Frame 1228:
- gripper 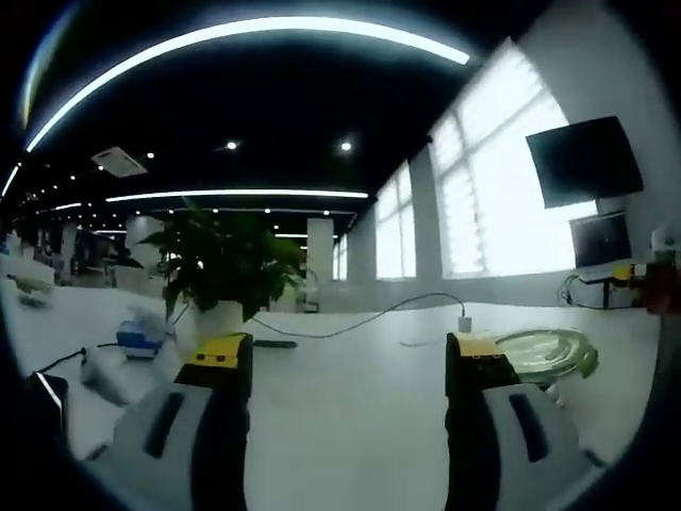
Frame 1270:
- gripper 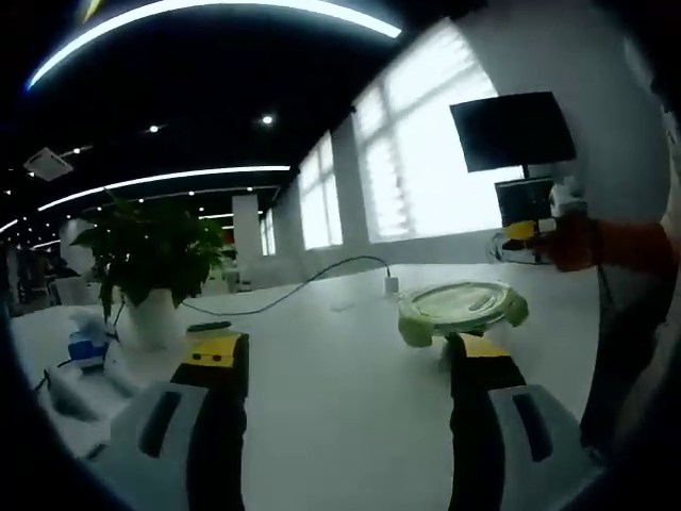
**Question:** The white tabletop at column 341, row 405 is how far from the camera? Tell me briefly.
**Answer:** 0.6 ft.

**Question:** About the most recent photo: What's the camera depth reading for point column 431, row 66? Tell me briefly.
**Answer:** Depth: 4.6 ft.

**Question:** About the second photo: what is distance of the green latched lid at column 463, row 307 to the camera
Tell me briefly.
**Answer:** The green latched lid at column 463, row 307 sits about 0.8 ft away.

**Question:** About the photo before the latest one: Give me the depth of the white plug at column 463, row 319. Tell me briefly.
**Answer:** That's 1.9 ft.

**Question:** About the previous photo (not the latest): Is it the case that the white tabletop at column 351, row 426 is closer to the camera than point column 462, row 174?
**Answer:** yes

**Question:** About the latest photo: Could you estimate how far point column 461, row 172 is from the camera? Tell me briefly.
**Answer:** Roughly 4.6 ft from the viewpoint.

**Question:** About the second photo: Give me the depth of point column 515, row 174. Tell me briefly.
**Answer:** Maybe 3.4 ft.

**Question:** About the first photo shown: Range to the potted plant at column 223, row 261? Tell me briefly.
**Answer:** Its depth is about 1.1 ft.

